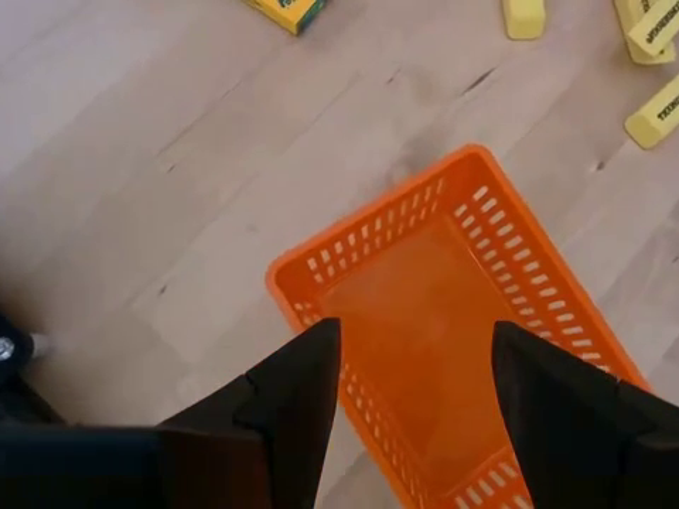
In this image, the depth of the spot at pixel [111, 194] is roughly 0.25 meters.
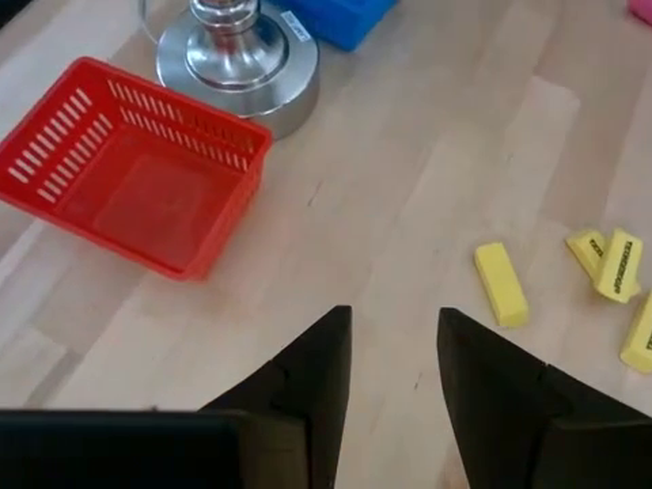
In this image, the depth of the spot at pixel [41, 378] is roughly 0.29 meters.
